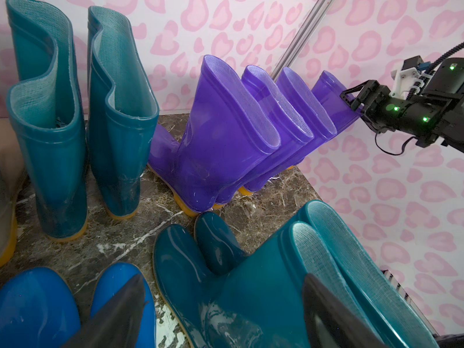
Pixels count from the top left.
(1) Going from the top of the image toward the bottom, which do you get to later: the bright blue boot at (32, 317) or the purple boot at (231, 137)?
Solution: The bright blue boot.
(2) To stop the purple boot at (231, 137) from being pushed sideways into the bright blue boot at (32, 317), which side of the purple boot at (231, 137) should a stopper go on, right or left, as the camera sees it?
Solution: Left.
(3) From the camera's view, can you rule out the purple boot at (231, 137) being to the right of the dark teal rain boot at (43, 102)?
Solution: No.
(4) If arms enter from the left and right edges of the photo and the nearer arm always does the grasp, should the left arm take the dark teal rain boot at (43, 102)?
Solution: Yes.
